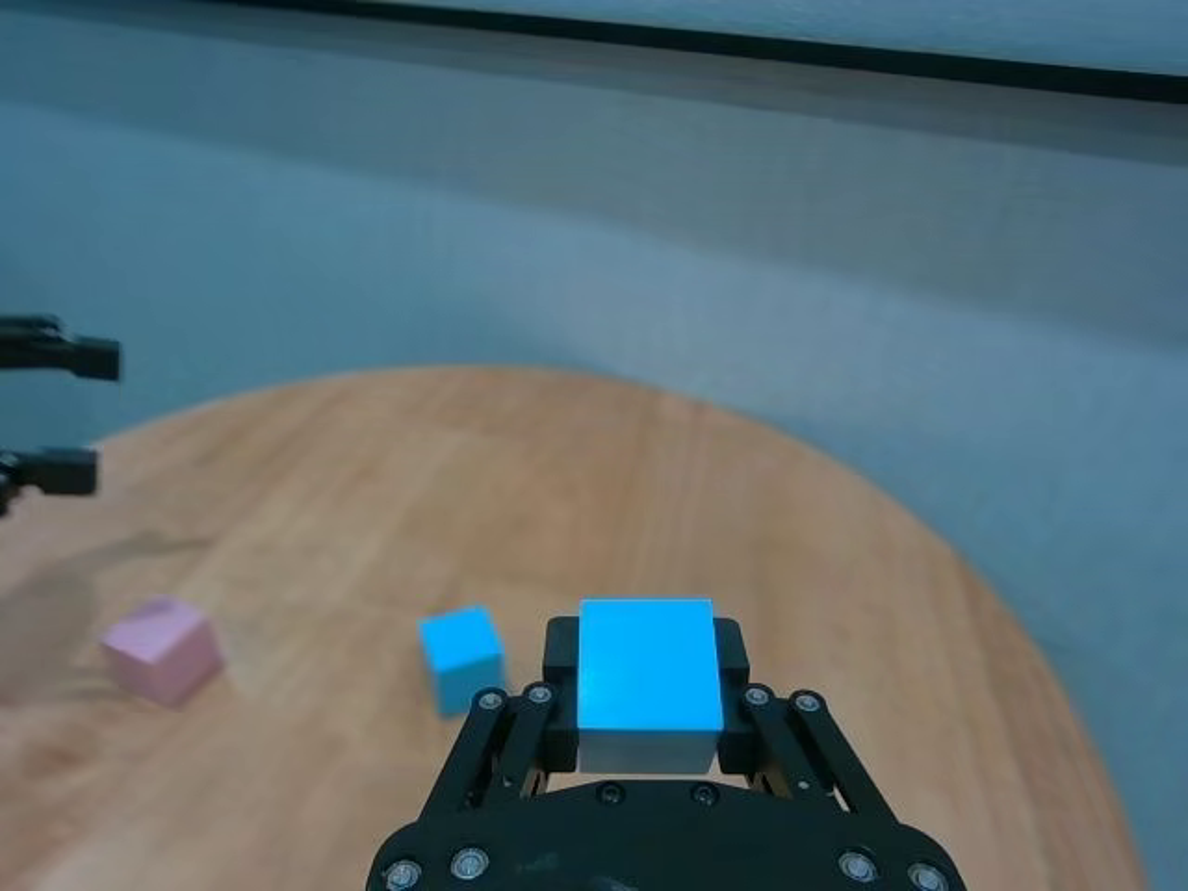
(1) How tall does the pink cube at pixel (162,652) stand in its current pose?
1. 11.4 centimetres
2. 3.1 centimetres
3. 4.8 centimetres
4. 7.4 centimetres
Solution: 2.
